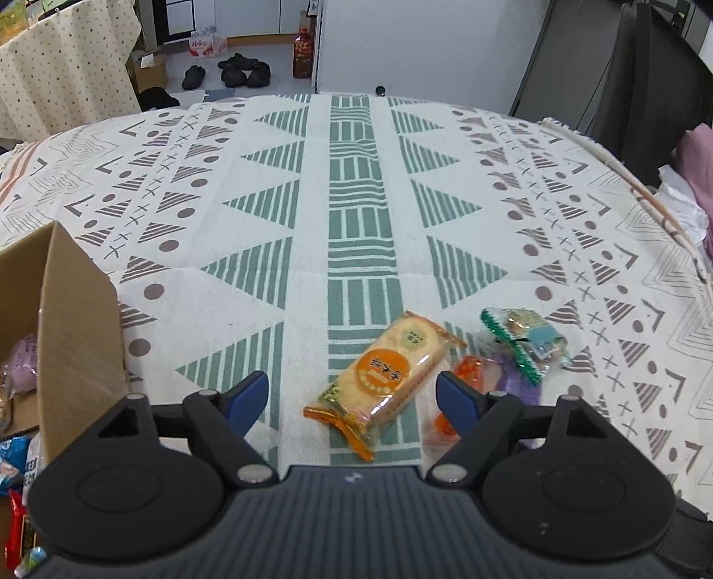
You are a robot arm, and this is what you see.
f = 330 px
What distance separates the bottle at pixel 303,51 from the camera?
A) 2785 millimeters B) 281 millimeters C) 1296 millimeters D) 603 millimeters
C)
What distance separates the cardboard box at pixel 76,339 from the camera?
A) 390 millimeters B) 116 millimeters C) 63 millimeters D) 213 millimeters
B)
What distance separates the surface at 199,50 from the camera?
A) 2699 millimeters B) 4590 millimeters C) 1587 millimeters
C)
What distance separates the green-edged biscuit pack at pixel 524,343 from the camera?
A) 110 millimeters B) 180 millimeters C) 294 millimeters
B)
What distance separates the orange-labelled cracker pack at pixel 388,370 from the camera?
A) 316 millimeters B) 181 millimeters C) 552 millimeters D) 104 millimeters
B)
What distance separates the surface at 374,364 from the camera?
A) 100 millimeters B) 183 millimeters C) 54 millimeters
B)
